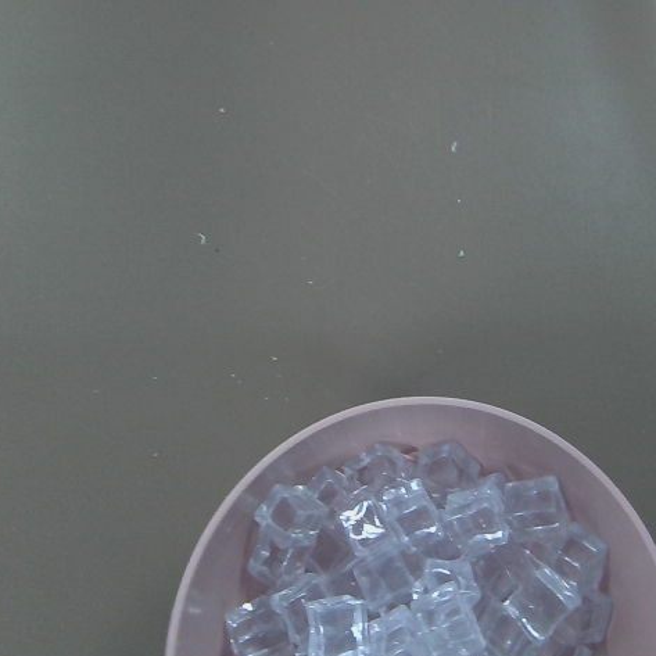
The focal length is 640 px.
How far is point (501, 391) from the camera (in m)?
0.369
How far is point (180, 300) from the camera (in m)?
0.371
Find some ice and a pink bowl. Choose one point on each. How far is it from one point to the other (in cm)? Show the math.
Ice: at (337, 617), depth ≈ 27.7 cm
Pink bowl: at (504, 440), depth ≈ 28.9 cm
Offset across the image ≈ 10.5 cm
Depth offset = 28.9 - 27.7 = 1.2 cm
Total distance = √(offset across the image² + depth offset²) = √(10.5² + 1.2²) = 10.6 cm
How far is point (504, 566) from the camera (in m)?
0.290
